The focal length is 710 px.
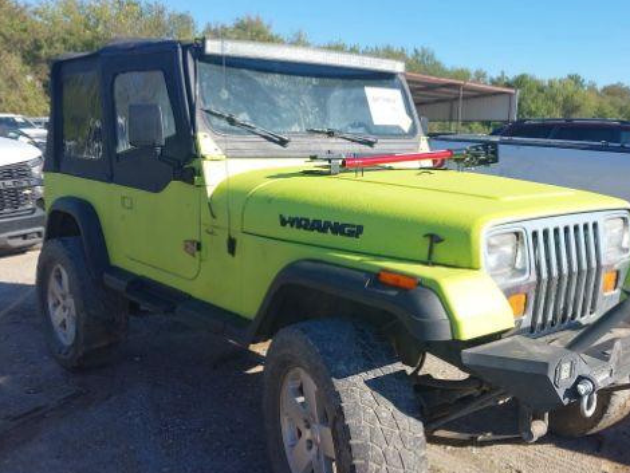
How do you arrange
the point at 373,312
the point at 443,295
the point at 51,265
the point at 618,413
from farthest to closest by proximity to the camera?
the point at 51,265
the point at 618,413
the point at 373,312
the point at 443,295

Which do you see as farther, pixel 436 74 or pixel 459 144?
pixel 436 74

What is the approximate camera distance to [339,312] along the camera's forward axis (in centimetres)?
325

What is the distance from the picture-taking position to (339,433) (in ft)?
8.80

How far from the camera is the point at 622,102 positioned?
1850 inches

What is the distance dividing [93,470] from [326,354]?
1.67 m

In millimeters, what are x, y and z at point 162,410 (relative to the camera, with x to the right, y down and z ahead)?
(-929, 1065, 4359)

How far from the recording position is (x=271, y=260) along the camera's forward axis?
3.34 meters

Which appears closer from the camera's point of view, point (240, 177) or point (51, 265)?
point (240, 177)

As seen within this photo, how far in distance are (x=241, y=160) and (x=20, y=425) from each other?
2057 millimetres

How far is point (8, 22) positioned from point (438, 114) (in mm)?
24398

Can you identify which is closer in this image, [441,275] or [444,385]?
[441,275]

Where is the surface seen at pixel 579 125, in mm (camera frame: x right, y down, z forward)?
(3827, -1608, 10264)

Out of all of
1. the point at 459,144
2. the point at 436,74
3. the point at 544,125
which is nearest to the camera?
the point at 459,144

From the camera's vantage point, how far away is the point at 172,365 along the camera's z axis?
16.7 ft

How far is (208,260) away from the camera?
380 centimetres

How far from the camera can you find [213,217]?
145 inches

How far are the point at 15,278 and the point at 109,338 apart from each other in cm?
339

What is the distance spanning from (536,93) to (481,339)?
4067 centimetres

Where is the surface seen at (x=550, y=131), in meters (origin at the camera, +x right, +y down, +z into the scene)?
(3.55, -1.58, 10.72)

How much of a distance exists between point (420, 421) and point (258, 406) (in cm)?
183

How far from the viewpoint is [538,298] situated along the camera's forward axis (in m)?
2.85

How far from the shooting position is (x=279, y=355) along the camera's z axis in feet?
9.99
